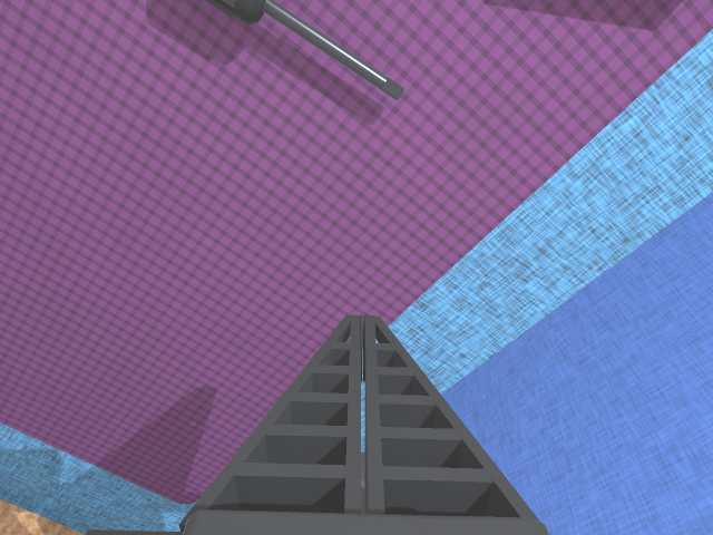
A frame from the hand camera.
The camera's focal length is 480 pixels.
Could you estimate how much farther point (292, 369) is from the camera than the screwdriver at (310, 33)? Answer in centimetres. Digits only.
13.2
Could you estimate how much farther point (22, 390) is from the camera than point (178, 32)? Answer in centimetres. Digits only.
13.9
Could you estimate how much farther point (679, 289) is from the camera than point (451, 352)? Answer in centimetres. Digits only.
24.4
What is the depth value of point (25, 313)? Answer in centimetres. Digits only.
33.8
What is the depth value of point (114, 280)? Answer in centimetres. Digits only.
31.9
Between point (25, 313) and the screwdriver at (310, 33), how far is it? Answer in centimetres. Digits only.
27.7
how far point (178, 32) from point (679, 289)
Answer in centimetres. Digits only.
60.5
